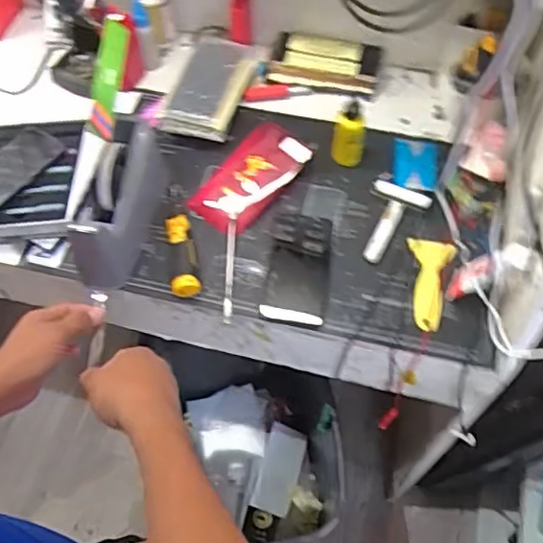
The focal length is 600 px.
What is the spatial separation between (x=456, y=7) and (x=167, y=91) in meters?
0.42

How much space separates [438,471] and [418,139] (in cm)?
65.8

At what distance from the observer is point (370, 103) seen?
2.919ft

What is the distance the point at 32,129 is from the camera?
0.82 metres

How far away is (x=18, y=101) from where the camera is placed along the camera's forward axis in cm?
92.3

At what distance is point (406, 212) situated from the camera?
77.7 centimetres

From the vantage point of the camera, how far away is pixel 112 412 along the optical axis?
19.61 inches

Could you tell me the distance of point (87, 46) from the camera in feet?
3.02

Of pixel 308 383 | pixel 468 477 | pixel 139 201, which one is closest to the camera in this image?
pixel 139 201

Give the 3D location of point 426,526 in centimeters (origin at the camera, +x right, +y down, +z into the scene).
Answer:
(33.0, 54.3, 127.7)

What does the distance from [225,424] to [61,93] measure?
0.71 m

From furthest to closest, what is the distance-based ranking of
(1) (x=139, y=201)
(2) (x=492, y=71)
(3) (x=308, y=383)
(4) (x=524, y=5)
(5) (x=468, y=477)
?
(3) (x=308, y=383)
(5) (x=468, y=477)
(1) (x=139, y=201)
(2) (x=492, y=71)
(4) (x=524, y=5)

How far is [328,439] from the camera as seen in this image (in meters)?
1.25

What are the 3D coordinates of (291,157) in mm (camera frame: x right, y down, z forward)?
(26, -150, 795)

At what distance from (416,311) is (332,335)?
104mm

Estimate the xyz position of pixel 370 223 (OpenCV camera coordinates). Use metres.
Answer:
(0.127, -0.062, 0.769)

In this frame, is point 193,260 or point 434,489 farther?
point 434,489

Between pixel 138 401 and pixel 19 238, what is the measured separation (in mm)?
362

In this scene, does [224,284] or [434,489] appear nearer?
[224,284]

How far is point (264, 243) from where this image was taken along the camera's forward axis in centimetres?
77.7

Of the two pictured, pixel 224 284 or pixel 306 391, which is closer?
pixel 224 284

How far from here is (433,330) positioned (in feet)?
2.31

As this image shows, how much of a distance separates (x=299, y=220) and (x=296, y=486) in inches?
20.37
